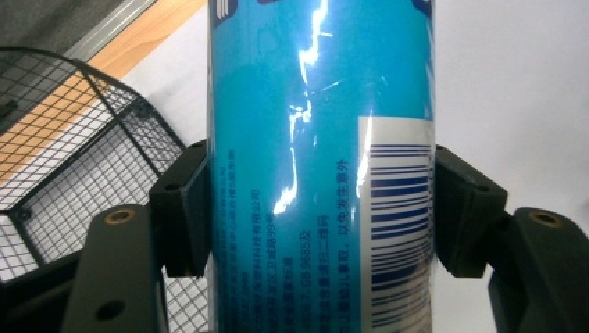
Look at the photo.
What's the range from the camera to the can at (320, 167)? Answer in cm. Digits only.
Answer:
6.6
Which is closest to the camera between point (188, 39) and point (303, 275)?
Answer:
point (303, 275)
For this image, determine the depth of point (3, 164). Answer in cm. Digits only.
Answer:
33.1
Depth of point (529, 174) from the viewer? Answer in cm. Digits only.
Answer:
28.9
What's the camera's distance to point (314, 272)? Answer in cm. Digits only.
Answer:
6.6
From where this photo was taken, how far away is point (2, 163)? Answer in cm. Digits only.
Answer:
32.9
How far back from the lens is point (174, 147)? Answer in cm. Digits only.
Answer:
31.4
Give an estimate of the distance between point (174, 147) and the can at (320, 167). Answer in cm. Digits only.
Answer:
28.2
